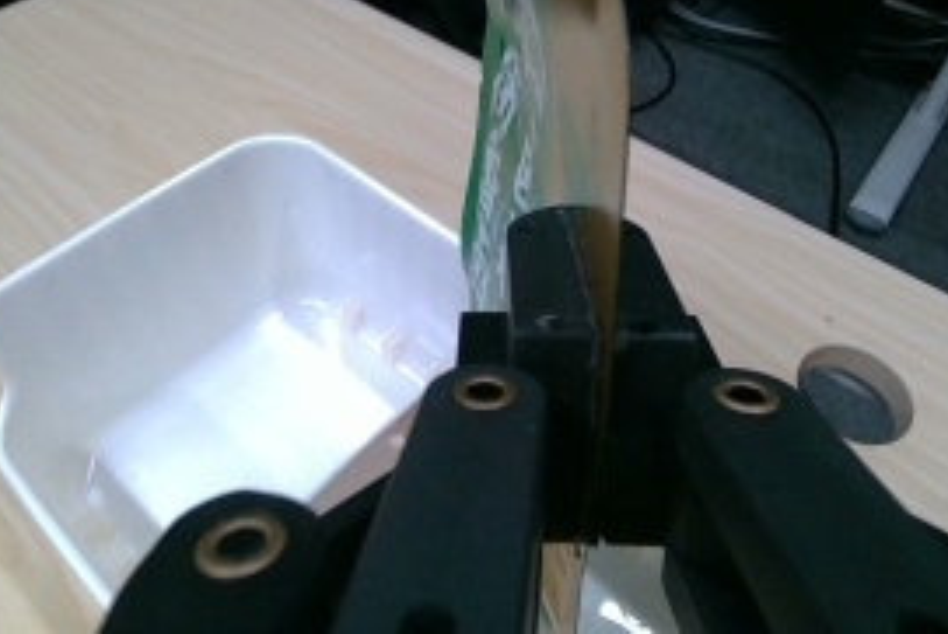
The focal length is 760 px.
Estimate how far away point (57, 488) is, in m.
0.259
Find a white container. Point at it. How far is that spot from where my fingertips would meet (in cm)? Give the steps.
Where the fingertips would meet: at (551, 272), depth ≈ 11.2 cm
White container: at (222, 338), depth ≈ 32.3 cm
Forward = object depth - fingertip depth = 32.3 - 11.2 = 21.1 cm
Right of the fingertips ≈ -12.3 cm
Down from the fingertips ≈ 4.4 cm
Total distance = sqrt(forward^2 + right^2 + down^2) = sqrt(21.1^2 + (-12.3)^2 + 4.4^2) = 24.8 cm
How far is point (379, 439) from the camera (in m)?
0.239
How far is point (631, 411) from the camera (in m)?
0.079
